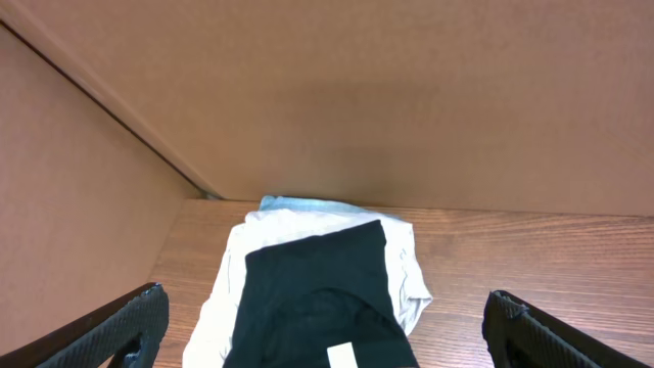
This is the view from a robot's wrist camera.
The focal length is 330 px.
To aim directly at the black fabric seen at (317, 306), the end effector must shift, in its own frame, down.
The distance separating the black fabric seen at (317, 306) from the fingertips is 299 mm.
